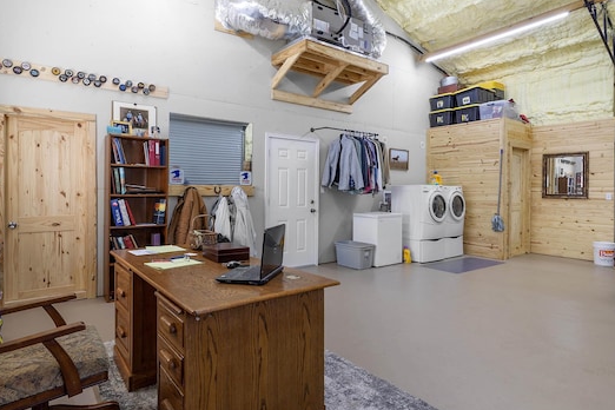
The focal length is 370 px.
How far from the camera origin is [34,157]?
3610 millimetres

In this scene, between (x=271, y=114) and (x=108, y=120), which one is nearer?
(x=108, y=120)

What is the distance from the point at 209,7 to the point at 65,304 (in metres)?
3.85

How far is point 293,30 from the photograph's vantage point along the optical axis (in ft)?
15.8

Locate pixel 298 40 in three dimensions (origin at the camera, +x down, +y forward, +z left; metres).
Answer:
(-2.11, 4.72, 0.12)

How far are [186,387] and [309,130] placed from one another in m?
4.64

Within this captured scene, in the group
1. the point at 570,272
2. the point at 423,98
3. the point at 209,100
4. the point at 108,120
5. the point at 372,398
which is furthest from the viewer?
the point at 423,98

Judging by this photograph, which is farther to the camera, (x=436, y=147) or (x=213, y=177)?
(x=436, y=147)

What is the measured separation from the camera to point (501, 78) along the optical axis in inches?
291

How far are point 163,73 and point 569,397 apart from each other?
468 cm

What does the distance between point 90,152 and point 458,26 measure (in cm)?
621

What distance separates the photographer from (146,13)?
418cm

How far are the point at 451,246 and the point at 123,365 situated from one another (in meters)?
5.61

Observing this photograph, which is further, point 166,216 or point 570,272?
point 570,272

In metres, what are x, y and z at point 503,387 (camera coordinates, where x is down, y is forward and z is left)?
(1.10, 2.38, -1.19)

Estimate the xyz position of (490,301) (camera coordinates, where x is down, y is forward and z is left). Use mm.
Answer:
(1018, 4131, -1942)

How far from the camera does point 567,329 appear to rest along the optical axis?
3.34 metres

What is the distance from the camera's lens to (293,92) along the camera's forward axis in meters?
5.54

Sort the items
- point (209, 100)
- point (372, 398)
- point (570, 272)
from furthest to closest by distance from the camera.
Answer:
point (570, 272), point (209, 100), point (372, 398)

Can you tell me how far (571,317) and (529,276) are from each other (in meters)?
1.77

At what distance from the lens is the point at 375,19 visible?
5.74m

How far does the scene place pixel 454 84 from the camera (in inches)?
291

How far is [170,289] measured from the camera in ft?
5.40
